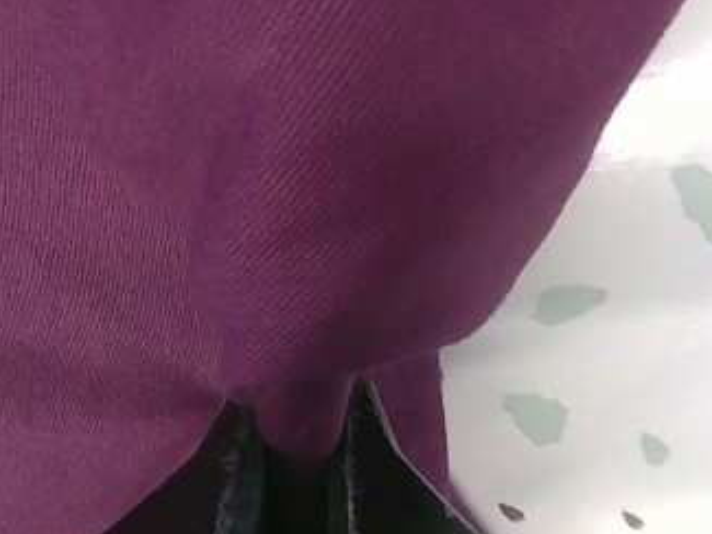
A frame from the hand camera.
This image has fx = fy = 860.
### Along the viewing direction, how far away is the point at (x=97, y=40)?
Approximately 0.133 metres.

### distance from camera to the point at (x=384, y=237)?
Approximately 0.104 metres.

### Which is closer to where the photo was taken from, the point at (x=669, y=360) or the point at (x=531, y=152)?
The point at (x=531, y=152).

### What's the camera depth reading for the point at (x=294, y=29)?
Approximately 0.100 metres.

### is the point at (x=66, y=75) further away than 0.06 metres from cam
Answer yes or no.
Yes.

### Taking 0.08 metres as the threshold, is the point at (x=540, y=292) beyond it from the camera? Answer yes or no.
Yes.

